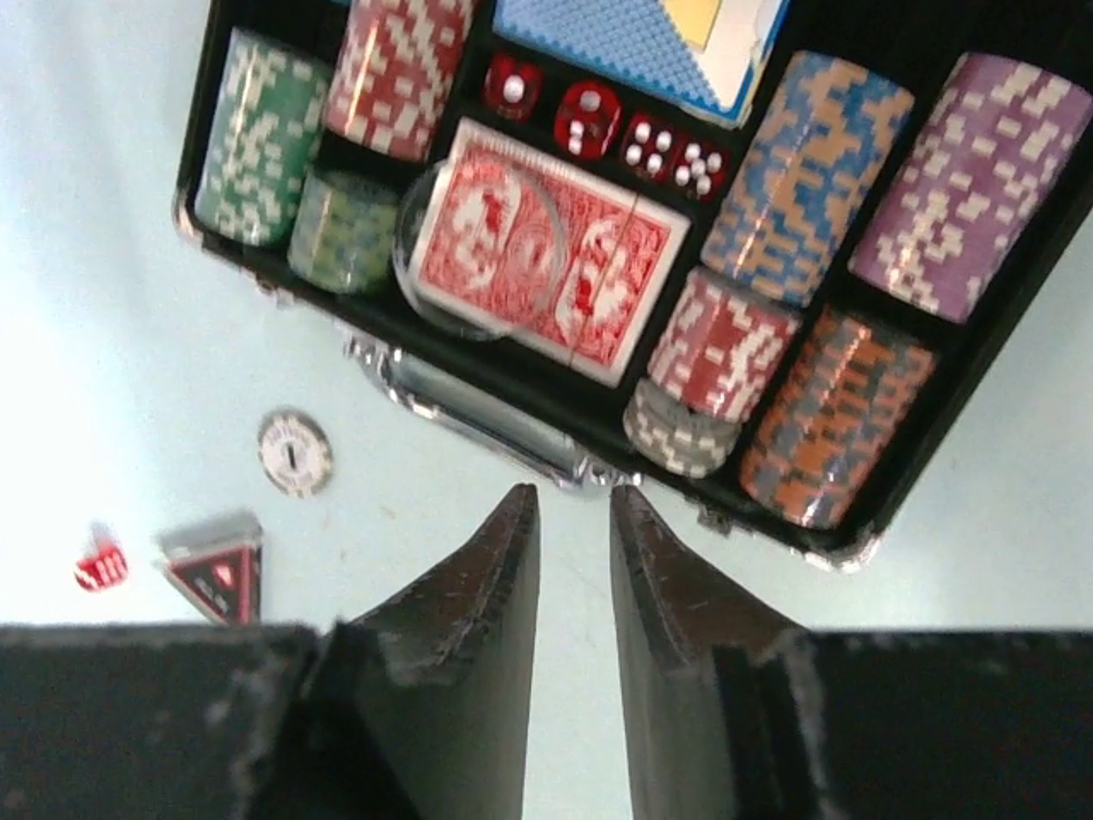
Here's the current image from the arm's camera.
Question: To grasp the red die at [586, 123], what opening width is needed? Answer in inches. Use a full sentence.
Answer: From the image, the width of the red die at [586, 123] is estimated at 0.8 in.

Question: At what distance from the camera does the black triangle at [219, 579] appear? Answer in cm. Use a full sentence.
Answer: The black triangle at [219, 579] lies at roughly 37.7 cm from the camera.

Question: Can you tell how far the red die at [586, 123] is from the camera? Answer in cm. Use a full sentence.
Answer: Along the camera's viewing axis, the red die at [586, 123] is 25.0 cm out.

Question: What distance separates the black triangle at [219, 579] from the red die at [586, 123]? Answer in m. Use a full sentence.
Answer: Between the black triangle at [219, 579] and the red die at [586, 123], the distance is 0.292 m.

